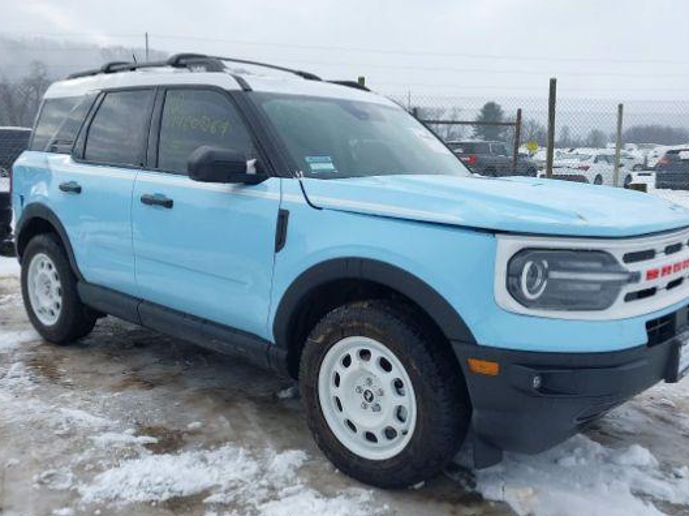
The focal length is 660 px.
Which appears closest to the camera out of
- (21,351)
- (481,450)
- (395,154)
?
(481,450)

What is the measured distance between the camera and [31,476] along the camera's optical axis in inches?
116

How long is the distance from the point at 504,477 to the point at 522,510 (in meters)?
0.25

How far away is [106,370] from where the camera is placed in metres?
4.35

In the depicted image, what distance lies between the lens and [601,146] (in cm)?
1817

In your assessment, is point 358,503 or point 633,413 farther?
point 633,413

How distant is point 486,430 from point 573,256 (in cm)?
74

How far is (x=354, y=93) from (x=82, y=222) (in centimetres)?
195

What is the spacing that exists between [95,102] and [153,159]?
3.14ft

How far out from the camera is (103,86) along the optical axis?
445 centimetres

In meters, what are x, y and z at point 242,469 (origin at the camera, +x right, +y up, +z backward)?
(-0.47, -0.98, -3.02)

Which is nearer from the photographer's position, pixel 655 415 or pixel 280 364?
pixel 280 364

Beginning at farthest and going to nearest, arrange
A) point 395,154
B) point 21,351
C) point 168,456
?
point 21,351 > point 395,154 > point 168,456

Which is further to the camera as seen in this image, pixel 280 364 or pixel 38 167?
pixel 38 167

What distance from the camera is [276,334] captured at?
3.17 meters

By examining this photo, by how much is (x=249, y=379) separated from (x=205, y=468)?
4.04 ft

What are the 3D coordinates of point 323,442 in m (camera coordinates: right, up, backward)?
(-0.10, -0.85, -3.01)

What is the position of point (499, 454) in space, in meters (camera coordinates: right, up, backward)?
(0.62, -0.79, -2.63)

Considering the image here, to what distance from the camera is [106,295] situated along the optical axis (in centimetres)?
421

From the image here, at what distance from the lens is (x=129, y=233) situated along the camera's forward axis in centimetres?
391

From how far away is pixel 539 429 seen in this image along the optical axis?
8.11 ft

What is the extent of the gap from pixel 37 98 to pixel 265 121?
22846mm

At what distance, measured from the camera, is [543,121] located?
10.5 metres
